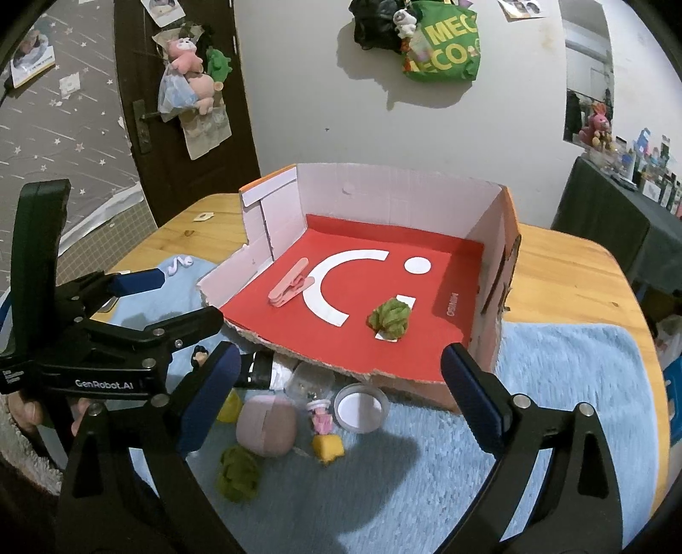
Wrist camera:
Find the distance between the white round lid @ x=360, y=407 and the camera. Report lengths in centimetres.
18.6 cm
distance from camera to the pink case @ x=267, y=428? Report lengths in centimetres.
16.0 cm
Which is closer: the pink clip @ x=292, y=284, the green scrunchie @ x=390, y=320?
The green scrunchie
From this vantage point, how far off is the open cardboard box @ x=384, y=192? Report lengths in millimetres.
319 mm
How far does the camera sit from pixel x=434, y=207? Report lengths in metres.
0.296 m
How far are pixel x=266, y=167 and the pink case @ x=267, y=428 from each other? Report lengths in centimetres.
168.7 cm
